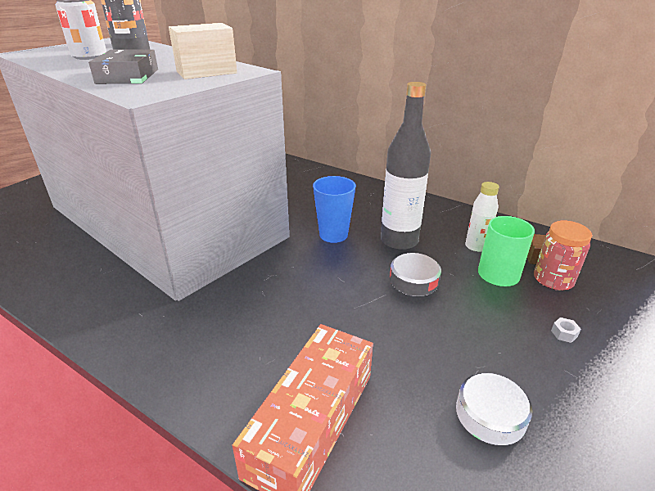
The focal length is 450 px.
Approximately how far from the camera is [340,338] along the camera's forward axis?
0.586 m

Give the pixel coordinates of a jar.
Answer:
(562, 254)

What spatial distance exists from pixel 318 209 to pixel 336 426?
1.429ft

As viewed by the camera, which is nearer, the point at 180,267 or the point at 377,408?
the point at 377,408

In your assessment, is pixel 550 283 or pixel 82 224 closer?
pixel 550 283

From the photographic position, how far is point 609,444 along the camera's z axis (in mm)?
537

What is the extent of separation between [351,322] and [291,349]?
10.6 cm

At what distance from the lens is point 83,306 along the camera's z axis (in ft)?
2.412

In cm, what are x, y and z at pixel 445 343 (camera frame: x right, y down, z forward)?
(17.6, 14.5, 67.1)

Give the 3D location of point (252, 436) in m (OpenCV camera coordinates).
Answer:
(-0.078, 0.199, 0.470)

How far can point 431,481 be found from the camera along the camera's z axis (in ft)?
1.640

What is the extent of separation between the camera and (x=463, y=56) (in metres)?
0.880

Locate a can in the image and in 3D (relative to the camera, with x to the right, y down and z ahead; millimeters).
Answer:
[494,408], at (198, 194, 537)

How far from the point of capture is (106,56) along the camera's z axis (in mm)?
676

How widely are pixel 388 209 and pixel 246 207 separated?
0.262m

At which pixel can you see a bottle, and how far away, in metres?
[406,175], 0.786 metres

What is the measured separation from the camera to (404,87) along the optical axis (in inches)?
38.47

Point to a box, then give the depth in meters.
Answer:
(124, 66), 0.650 meters

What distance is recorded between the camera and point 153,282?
0.781 meters

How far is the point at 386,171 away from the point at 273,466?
53.6 cm
